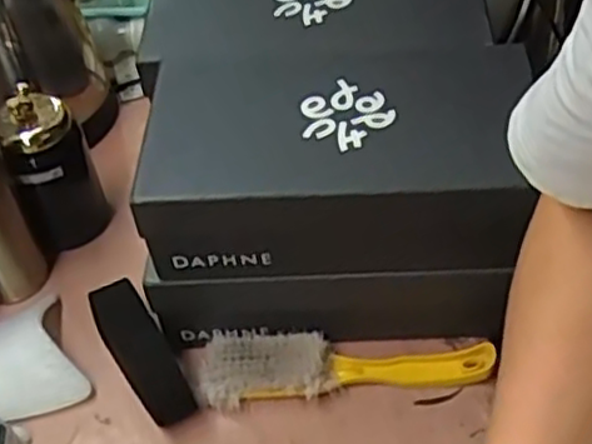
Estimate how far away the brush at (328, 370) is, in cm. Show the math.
Edges: (194, 368), (492, 368)
Real span parallel to the image plane ~ 24.2 cm
Span in pixels = 492 - 194 = 298 px
Focal length ~ 820 px
Depth = focal length * real span / span in pixels = 820 * 24.2 / 298 = 66.6 cm
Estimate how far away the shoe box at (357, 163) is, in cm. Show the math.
Edges: (130, 209), (535, 194)
Real span parallel to the image plane ~ 31.9 cm
Span in pixels = sqrt((535 - 130)**2 + (209 - 194)**2) = 405 px
Depth = focal length * real span / span in pixels = 820 * 31.9 / 405 = 64.6 cm
